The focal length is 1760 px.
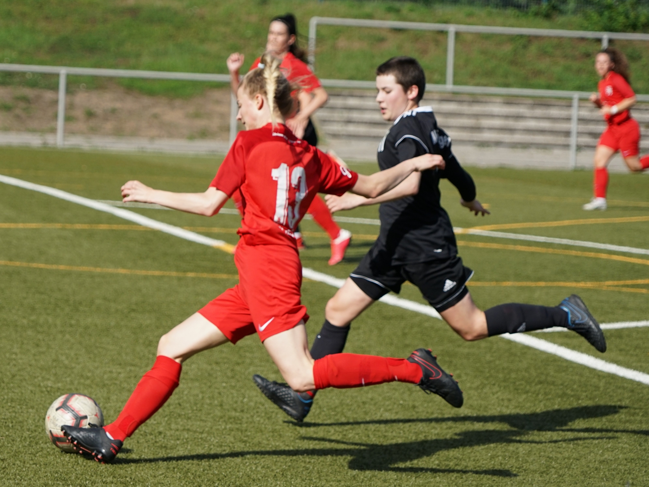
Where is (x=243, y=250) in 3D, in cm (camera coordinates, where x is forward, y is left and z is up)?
(746, 34, -3)

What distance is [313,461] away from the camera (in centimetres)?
801

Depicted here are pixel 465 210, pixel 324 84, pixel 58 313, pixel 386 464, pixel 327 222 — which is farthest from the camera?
pixel 324 84

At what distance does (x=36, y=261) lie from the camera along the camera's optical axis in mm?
16218

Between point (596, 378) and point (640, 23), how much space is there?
49.0 meters

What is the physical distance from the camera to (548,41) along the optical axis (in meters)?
55.8

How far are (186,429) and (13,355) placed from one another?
7.69ft

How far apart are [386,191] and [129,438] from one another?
1.71 metres

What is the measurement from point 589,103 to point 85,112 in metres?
14.1

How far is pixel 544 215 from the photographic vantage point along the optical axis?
2547 cm

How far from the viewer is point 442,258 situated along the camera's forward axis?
9.04 meters

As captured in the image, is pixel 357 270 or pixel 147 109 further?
pixel 147 109

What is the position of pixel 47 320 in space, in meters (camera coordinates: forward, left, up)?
(12.32, 1.94, -0.54)

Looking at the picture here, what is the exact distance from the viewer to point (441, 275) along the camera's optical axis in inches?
356

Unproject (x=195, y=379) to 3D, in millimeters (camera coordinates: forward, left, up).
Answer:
(10152, 744, -784)

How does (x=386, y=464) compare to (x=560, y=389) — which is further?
(x=560, y=389)

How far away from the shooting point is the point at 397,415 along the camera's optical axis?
9346mm

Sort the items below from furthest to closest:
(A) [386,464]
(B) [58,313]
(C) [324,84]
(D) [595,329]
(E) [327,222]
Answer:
(C) [324,84], (E) [327,222], (B) [58,313], (D) [595,329], (A) [386,464]

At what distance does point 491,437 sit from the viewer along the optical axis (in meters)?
8.83

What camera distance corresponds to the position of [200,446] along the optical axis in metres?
8.18

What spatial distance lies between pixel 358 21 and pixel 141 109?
22.6ft

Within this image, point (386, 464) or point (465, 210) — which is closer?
point (386, 464)

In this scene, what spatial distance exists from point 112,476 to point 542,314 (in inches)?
119
